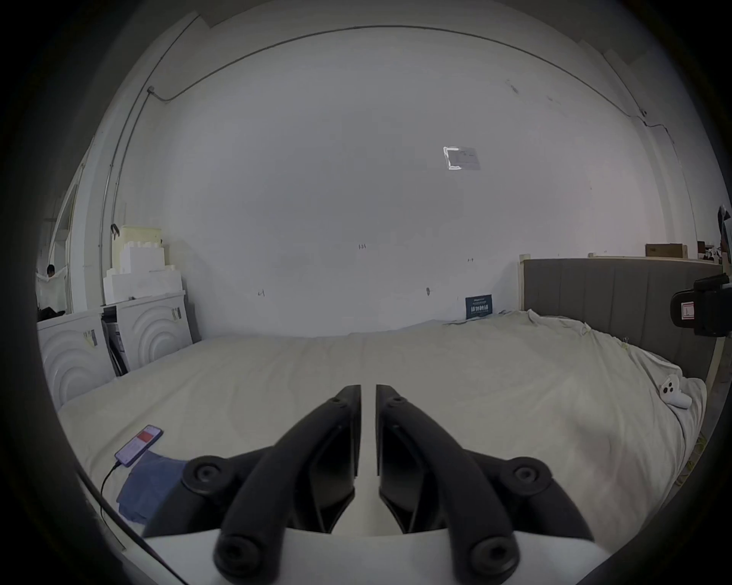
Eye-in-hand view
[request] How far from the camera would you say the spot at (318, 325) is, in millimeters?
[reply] That's 1221 millimeters.
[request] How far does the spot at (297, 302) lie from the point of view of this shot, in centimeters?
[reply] That's 121.4 centimeters.
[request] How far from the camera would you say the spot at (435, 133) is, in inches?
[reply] That's 41.5 inches.
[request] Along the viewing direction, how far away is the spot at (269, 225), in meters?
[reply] 1.171 meters, roughly.
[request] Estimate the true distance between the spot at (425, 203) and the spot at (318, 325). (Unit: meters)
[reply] 0.922 meters
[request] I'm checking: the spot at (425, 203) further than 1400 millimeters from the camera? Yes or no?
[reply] no
